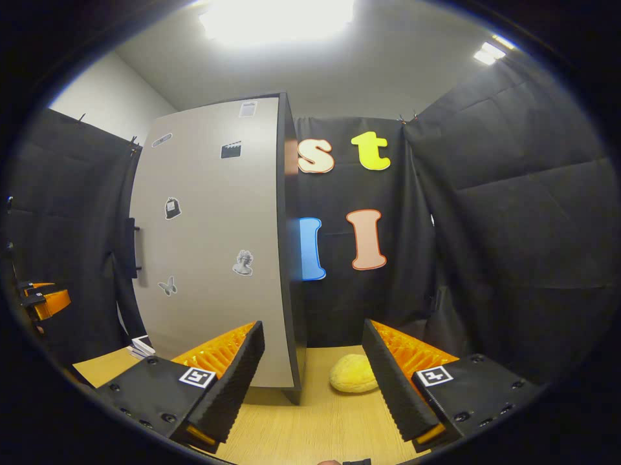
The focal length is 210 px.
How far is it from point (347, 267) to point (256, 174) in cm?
67.6

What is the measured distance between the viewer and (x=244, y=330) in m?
0.127

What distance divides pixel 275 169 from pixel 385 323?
0.927 metres

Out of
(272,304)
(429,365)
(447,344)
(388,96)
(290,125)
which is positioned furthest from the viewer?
(388,96)

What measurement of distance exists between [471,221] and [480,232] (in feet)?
0.209

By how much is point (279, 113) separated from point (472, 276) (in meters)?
0.867

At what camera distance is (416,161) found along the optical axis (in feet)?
3.081

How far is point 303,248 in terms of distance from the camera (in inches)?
34.42

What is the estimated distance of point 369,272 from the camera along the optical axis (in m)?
0.911

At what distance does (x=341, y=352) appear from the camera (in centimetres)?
70.4

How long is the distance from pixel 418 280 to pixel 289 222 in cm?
75.8

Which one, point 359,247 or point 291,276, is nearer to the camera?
point 291,276

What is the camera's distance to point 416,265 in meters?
0.874

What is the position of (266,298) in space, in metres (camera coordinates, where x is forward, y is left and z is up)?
(0.356, 0.081, -0.137)

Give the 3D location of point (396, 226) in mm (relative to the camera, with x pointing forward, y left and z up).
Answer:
(942, -418, 36)

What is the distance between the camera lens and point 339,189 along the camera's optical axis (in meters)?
0.965

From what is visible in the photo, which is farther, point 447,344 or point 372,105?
point 372,105

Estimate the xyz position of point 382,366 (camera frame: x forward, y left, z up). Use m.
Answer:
(0.094, -0.044, -0.092)

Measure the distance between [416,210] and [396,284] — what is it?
0.424 metres

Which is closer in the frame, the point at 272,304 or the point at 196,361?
the point at 196,361

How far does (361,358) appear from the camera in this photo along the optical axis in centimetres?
50.4

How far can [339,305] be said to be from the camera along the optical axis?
88.6 cm

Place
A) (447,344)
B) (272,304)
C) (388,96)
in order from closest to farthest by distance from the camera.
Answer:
(272,304)
(447,344)
(388,96)
